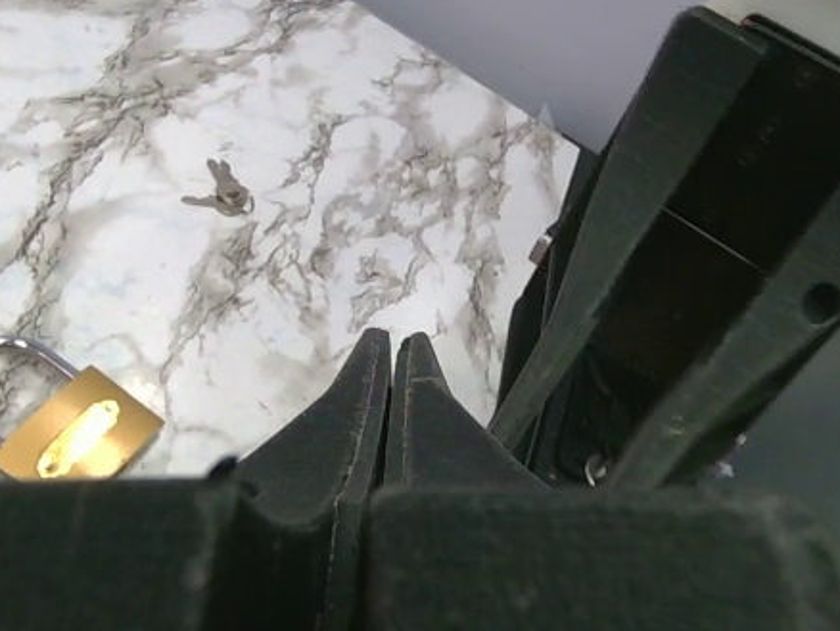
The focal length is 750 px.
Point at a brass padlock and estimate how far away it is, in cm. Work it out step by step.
Pixel: (85, 434)
Endpoints: (0, 470), (73, 369)
Apparent span = sqrt((73 - 0)^2 + (470 - 369)^2) = 125 px
True span ≈ 6.0 cm
Depth = focal length * true span / apparent span = 750 * 6.0 / 125 = 36.0 cm
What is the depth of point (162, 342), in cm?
43.3
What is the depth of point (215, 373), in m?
0.436
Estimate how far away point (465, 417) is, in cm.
10.1
